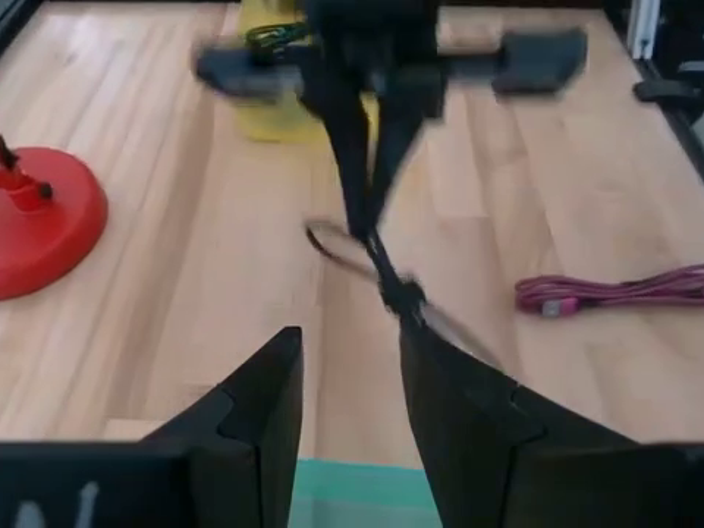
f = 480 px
Input: Distance from camera: which is greater, the surface at (x=257, y=57) or the surface at (x=129, y=389)?
Output: The surface at (x=129, y=389).
Input: how about the surface at (x=175, y=65), is it farther than 8 in from the camera
Output: Yes.
Input: Find out if the surface at (x=534, y=355) is farther than 6 in from the camera
Output: Yes.
Input: Nearer to camera: the surface at (x=21, y=35), or the surface at (x=264, y=267)?
Output: The surface at (x=264, y=267).
Input: Depth of the surface at (x=618, y=248) from the viewer? No need to be exact.
Output: Roughly 16 in.
Input: What distance is there between the surface at (x=618, y=248) and the surface at (x=21, y=35)? No need to be exact.
Output: Roughly 27 in.
